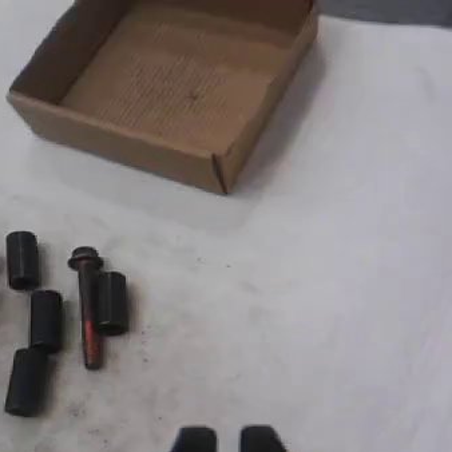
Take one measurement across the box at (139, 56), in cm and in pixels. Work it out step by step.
Actual size ~ 16.9 cm
Edges: (52, 29), (279, 101)
Apparent size = sqrt((279 - 52)**2 + (101 - 29)**2) = 238 px
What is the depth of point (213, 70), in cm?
45.6
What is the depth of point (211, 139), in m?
0.43
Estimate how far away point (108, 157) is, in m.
0.43
